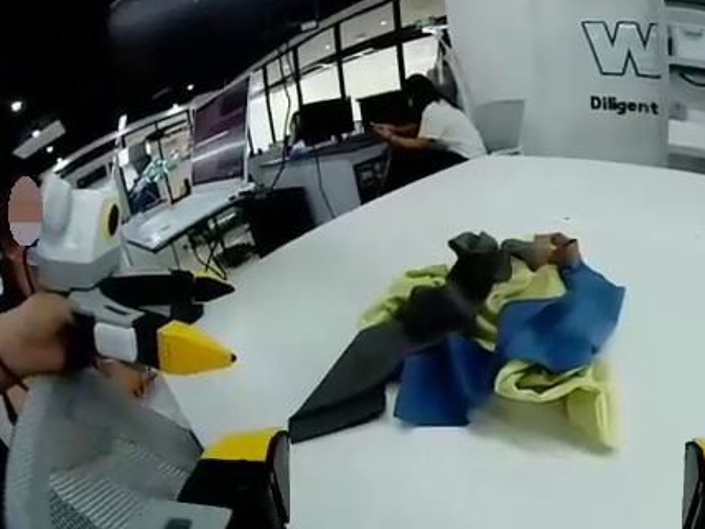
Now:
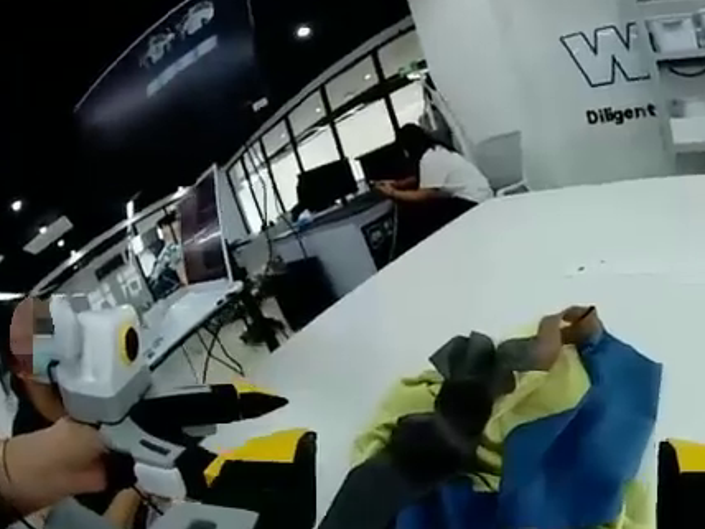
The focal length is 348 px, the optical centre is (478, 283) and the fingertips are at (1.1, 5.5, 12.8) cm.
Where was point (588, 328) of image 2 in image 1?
[570, 255]
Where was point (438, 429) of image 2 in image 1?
[450, 293]
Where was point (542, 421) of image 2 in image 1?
[530, 301]
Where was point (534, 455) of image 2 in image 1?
[525, 316]
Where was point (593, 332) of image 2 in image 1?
[573, 258]
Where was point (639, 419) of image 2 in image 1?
[604, 319]
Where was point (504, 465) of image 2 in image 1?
[500, 325]
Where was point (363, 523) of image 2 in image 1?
[366, 374]
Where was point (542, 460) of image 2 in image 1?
[531, 320]
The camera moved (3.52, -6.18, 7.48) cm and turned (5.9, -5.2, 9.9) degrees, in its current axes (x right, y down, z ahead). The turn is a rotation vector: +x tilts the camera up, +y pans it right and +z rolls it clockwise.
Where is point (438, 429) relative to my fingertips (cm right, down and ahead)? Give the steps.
Match in image 1: (450, 293)
Lens distortion: too large to triangulate
Depth by eye ≈ 23.4 cm
Right of the camera ≈ -2.8 cm
Down from the camera ≈ 10.5 cm
From the fingertips = (right, down, depth) - fingertips = (-2.8, 10.5, 23.4) - (1.1, 5.5, 12.8) = (-3.9, 5.0, 10.6) cm
Between the fingers? no
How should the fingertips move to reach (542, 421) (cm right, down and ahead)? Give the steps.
Match in image 1: (530, 301)
Lens distortion: too large to triangulate
Depth by eye ≈ 23.2 cm
Right of the camera ≈ 4.6 cm
Down from the camera ≈ 9.9 cm
From the fingertips = (right, down, depth) - fingertips = (4.6, 9.9, 23.2) - (1.1, 5.5, 12.8) = (3.5, 4.4, 10.4) cm
Between the fingers? no
